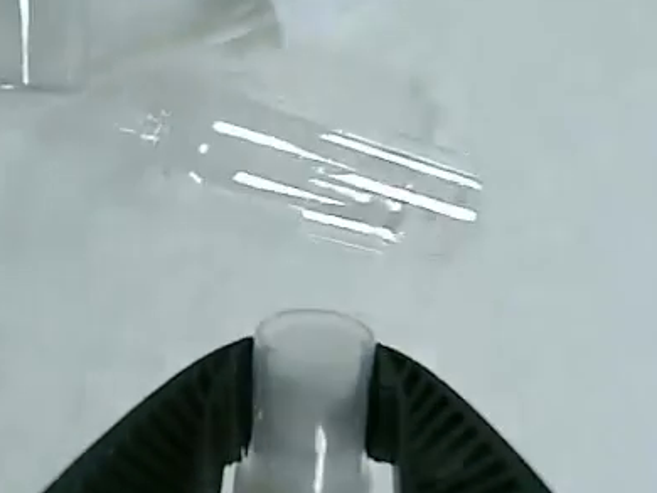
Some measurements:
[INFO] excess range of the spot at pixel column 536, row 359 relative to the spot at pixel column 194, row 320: 0.046 meters
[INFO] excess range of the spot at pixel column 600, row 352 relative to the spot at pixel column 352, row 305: 0.041 meters
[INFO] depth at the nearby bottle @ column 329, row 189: 0.249 meters
